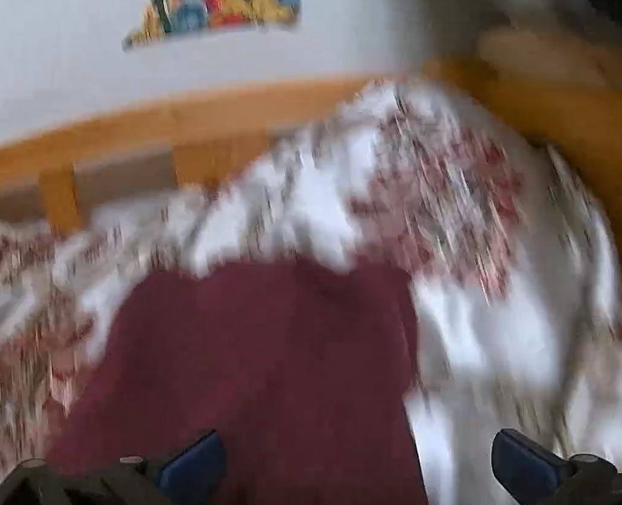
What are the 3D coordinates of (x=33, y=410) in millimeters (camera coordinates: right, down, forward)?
(-226, 114, 293)

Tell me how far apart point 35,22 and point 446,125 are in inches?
22.90

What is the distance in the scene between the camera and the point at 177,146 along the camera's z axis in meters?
0.531

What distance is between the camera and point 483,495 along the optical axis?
6.16 inches

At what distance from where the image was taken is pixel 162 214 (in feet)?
1.642

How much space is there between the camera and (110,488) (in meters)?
0.070

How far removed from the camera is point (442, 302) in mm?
285

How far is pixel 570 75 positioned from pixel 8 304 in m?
0.603

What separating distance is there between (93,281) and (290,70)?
14.52 inches

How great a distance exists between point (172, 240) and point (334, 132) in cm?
18.9

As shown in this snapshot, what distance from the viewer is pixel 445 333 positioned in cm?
26.8

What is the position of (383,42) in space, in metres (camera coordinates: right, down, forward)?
(0.093, -0.297, 0.577)

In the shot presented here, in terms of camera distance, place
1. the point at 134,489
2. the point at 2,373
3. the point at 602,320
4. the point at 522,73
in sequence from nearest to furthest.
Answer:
the point at 134,489 → the point at 602,320 → the point at 2,373 → the point at 522,73

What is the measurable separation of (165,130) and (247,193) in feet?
0.547

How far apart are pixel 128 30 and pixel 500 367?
0.602 meters

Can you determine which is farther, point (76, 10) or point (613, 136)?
point (76, 10)

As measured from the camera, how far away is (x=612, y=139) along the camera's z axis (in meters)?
0.289

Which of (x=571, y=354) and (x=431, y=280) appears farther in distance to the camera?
(x=431, y=280)

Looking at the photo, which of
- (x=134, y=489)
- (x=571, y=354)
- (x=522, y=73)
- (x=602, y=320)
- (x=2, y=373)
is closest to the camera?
(x=134, y=489)

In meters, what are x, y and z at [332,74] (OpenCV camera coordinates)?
(0.024, -0.246, 0.588)

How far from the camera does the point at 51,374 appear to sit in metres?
0.311

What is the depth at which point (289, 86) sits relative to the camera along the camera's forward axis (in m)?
0.521

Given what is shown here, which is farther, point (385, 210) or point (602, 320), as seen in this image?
point (385, 210)
